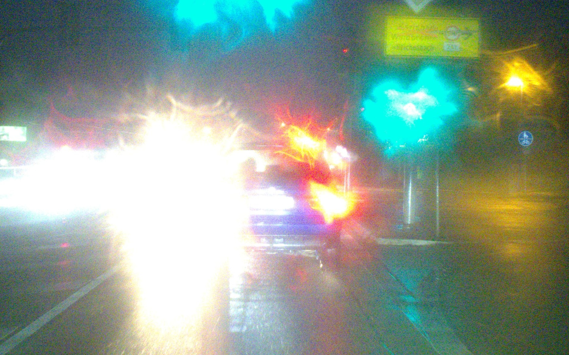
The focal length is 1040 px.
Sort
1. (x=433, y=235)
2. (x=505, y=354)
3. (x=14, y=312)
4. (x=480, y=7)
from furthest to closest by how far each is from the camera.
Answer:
(x=480, y=7)
(x=433, y=235)
(x=14, y=312)
(x=505, y=354)

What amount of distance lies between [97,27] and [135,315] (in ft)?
82.6

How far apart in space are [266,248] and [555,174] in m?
39.4

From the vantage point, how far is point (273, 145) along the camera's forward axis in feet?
41.4

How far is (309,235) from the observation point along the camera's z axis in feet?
40.8

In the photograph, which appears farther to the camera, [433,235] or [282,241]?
[433,235]

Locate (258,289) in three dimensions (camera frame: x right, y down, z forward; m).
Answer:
(-0.31, 1.32, 12.41)

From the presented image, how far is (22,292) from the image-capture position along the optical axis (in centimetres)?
1144

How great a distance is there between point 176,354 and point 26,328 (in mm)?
1582

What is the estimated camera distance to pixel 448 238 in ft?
61.1

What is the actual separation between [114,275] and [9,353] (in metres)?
5.27

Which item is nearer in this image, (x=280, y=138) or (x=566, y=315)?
(x=566, y=315)

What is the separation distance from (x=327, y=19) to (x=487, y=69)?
12.0ft

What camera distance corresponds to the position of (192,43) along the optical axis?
34.4m

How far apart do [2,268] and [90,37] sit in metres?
20.7

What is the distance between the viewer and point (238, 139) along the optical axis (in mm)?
12481

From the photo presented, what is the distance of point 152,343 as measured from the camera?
859cm

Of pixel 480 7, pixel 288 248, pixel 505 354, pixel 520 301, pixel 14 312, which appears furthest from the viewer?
pixel 480 7

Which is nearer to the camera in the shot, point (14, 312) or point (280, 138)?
point (14, 312)

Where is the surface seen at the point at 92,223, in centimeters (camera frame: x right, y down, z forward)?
(-426, 102, 2319)

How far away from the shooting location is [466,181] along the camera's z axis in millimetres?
57344

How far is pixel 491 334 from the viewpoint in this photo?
9.28m

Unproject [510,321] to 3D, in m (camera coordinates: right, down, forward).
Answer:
(2.13, 1.35, 9.85)
